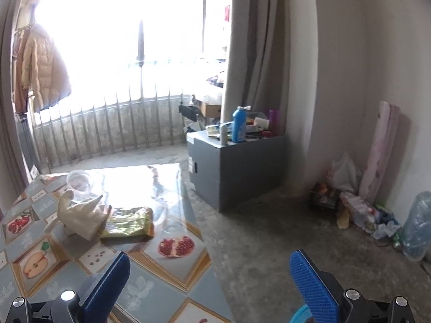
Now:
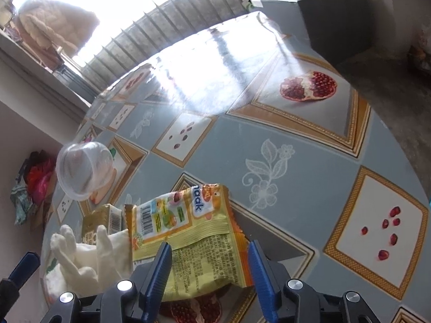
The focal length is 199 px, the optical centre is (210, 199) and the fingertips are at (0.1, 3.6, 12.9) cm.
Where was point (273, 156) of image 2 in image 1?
[142, 286]
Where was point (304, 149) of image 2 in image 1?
[159, 285]
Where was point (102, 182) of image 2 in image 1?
[36, 264]
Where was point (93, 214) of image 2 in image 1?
[26, 288]
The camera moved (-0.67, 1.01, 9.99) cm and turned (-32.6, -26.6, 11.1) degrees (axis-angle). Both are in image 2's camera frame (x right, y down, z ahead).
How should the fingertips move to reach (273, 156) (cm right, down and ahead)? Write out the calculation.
Match in image 1: (142, 286)
Lens distortion: too large to triangulate
Estimated depth ≈ 15.6 cm
Right of the camera ≈ 5.1 cm
Down from the camera ≈ -3.6 cm
From the fingertips = (right, down, depth) - fingertips = (5.1, -3.6, 15.6) - (0.1, 3.6, 12.9) = (5.0, -7.2, 2.7) cm
Would the fingertips close on that exact spot? no
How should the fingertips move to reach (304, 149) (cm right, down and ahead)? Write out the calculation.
Match in image 1: (159, 285)
Lens distortion: too large to triangulate
Estimated depth ≈ 14.5 cm
Right of the camera ≈ 7.6 cm
Down from the camera ≈ -4.1 cm
From the fingertips = (right, down, depth) - fingertips = (7.6, -4.1, 14.5) - (0.1, 3.6, 12.9) = (7.5, -7.7, 1.6) cm
Would the fingertips close on that exact spot? no
